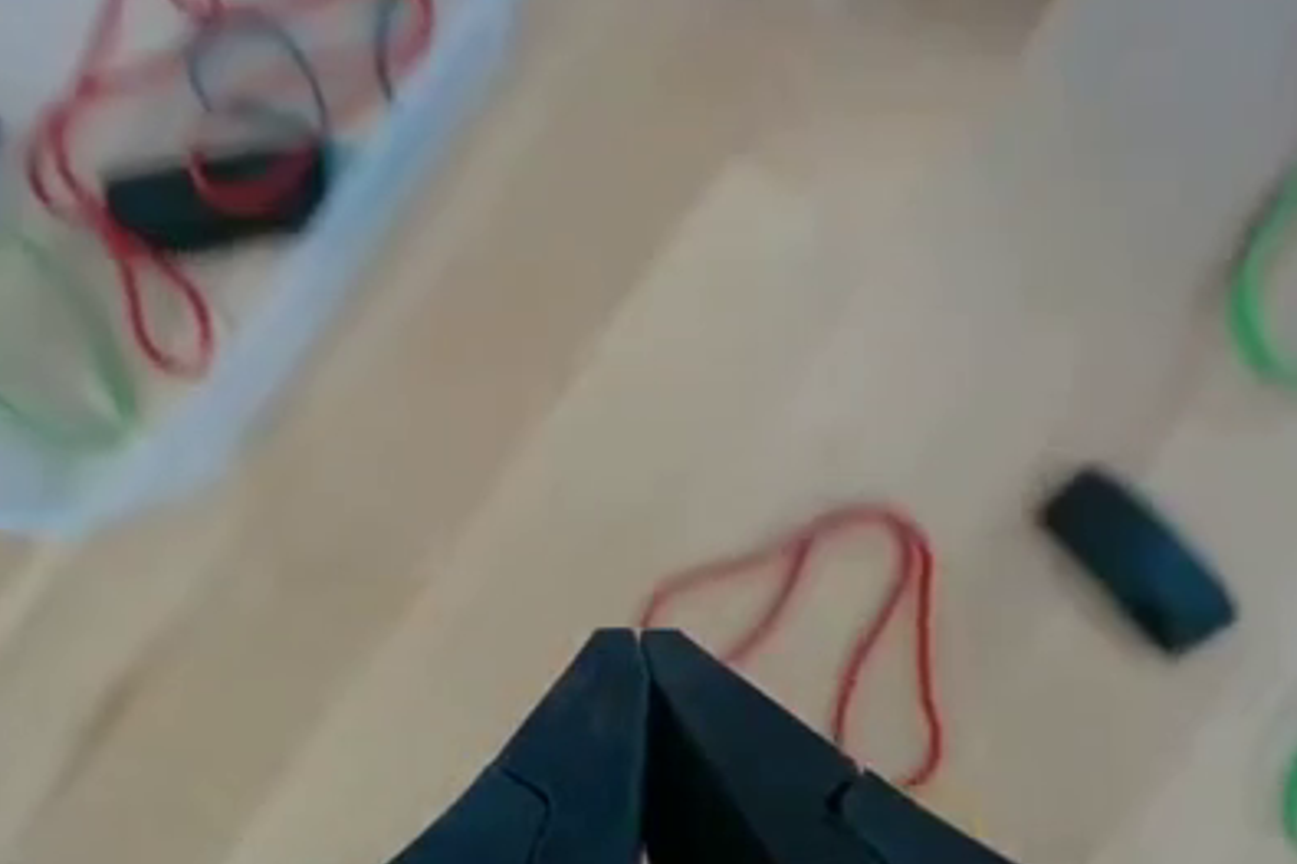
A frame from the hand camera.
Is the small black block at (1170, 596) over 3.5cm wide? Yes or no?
no
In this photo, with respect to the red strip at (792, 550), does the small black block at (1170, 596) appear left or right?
right
